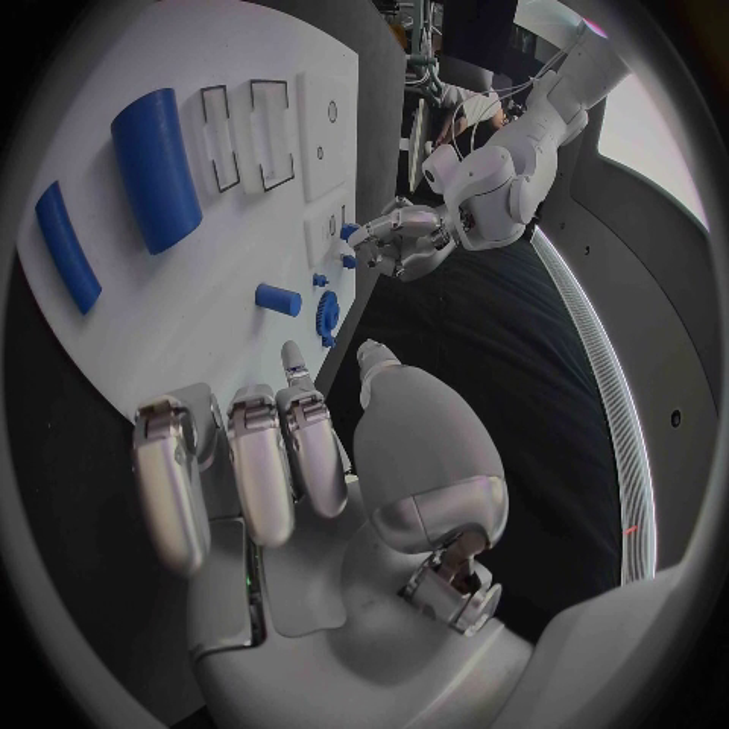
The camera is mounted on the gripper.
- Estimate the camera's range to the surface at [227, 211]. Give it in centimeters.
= 10.8
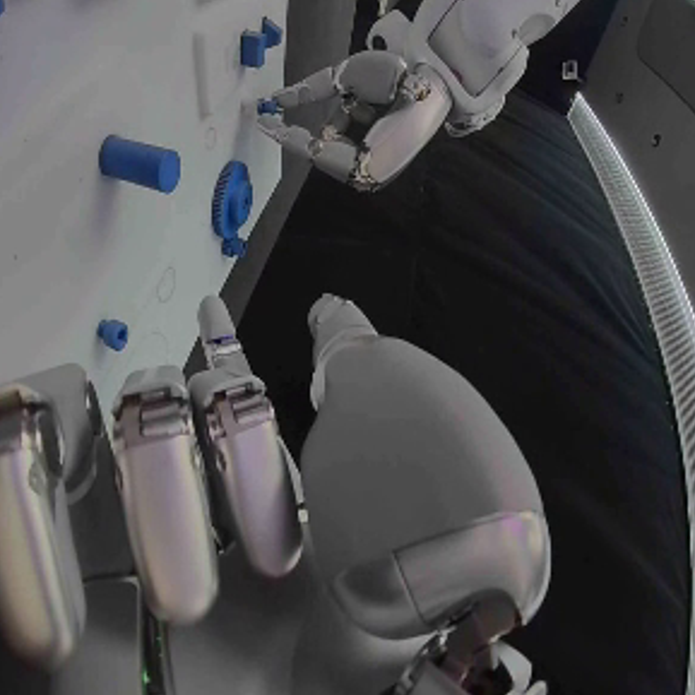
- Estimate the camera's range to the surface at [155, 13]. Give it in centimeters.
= 11.0
